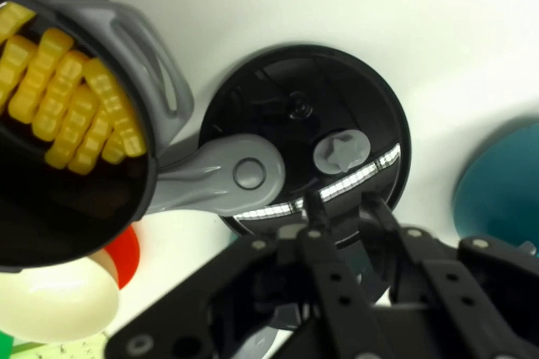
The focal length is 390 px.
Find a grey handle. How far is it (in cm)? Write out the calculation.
Position in the image: (221, 179)
Edges: (204, 144), (221, 215)
Size in pixels = sqrt((221 - 204)^2 + (215 - 144)^2) = 73 px
Real size: about 4.0 cm
Depth = focal length * real size / size in pixels = 390 * 4.0 / 73 = 21.4 cm
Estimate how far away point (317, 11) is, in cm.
20.9
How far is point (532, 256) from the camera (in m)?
0.11
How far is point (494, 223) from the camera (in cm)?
22.9
